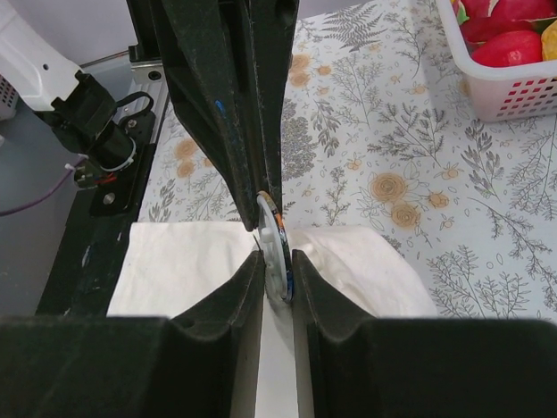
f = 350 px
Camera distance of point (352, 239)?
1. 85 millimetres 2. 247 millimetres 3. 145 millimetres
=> 2
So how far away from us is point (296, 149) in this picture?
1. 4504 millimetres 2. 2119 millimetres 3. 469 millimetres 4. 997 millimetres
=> 3
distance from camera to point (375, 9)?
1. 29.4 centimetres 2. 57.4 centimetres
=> 2
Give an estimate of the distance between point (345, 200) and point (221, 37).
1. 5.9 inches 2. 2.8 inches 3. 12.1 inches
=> 3
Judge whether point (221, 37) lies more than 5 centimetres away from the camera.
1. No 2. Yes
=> 2
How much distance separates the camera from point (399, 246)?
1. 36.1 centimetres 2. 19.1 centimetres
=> 1
